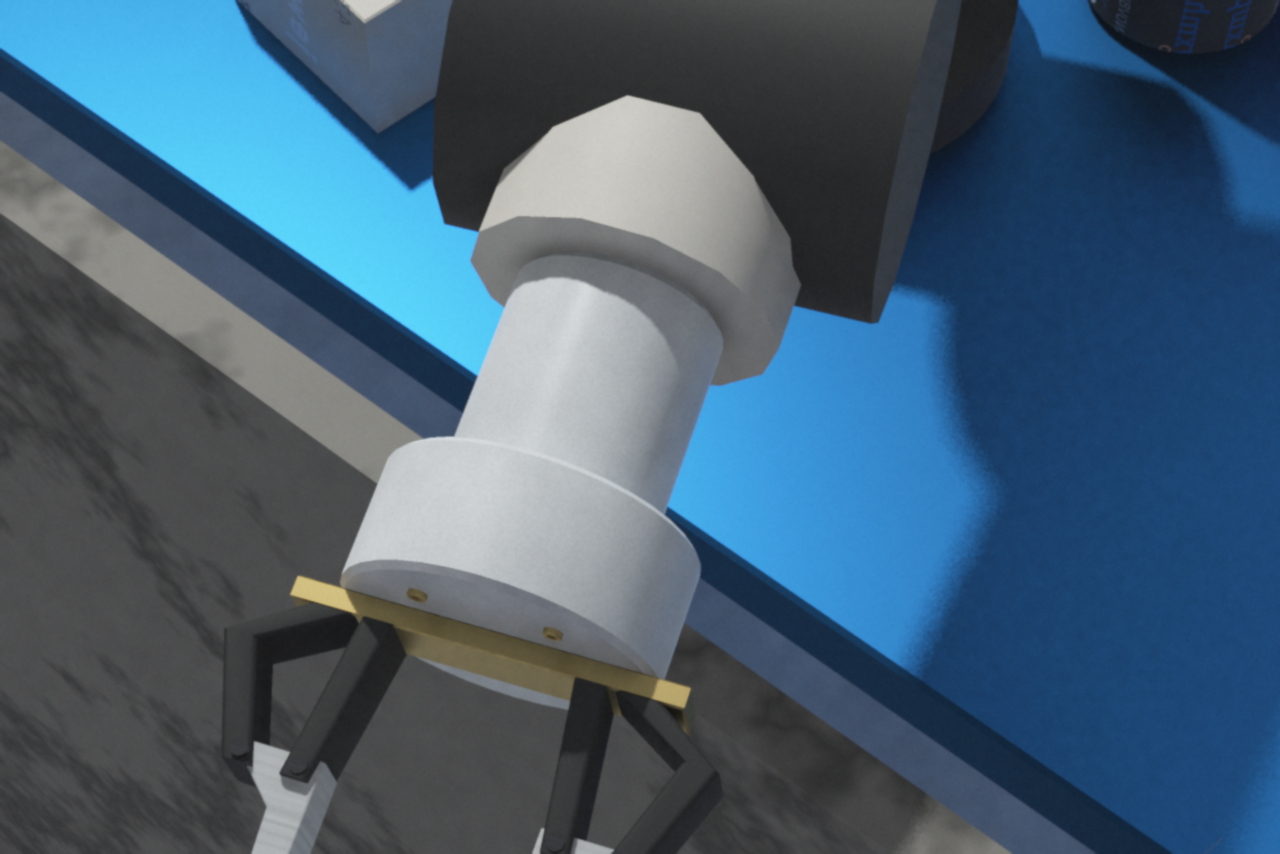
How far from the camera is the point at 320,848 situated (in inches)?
42.19

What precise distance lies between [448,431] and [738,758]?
100.6cm

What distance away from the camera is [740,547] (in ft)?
2.945

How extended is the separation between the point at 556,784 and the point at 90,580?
1.506 feet

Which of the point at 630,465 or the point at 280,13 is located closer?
the point at 630,465

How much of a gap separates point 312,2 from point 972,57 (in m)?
0.243

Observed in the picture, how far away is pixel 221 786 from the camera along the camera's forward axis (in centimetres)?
110.8

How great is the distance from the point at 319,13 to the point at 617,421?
1.263ft

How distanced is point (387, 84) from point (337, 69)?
0.024 metres

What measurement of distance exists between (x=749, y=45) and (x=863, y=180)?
0.043m

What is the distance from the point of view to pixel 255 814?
3.618 ft

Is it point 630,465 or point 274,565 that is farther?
point 274,565

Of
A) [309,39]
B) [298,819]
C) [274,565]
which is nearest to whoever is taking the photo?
[298,819]

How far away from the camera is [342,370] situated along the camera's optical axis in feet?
5.723

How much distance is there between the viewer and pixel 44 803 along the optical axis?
1363mm

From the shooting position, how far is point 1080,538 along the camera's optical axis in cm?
90.0

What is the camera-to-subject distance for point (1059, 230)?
97.3 centimetres

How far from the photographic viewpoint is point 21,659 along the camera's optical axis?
1188 millimetres

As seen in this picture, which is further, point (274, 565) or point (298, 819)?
point (274, 565)

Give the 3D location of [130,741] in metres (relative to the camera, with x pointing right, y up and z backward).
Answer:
(-0.222, -0.137, -1.158)

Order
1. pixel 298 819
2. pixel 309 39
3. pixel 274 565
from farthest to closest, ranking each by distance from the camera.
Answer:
pixel 309 39 > pixel 274 565 > pixel 298 819

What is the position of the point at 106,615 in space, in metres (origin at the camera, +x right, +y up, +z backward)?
(-0.210, -0.074, -1.048)

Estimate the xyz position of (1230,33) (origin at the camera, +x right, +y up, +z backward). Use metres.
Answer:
(0.224, 0.149, -1.008)
